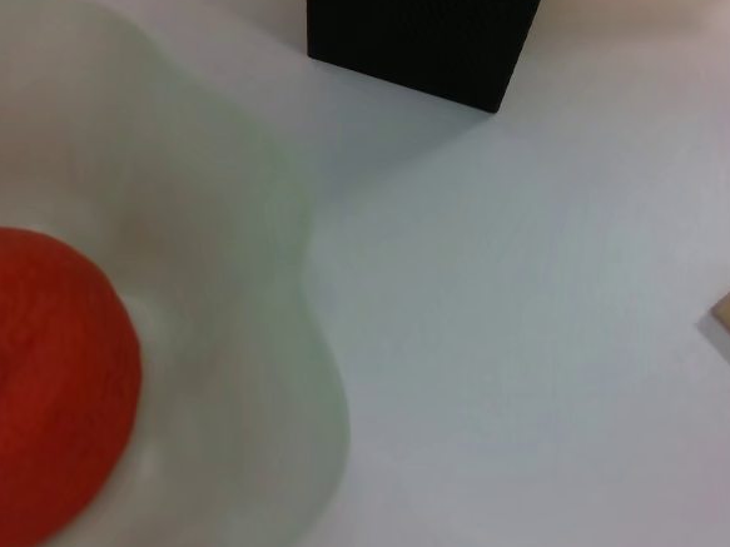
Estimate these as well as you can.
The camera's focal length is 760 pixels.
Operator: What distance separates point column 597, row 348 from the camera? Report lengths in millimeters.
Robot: around 241 mm
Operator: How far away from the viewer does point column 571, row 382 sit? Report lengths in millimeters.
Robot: around 236 mm
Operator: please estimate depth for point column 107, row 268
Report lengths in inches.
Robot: around 9.3 in
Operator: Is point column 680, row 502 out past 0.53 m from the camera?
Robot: nope
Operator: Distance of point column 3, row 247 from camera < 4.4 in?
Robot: nope
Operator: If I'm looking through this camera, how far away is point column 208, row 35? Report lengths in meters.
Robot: around 0.278 m
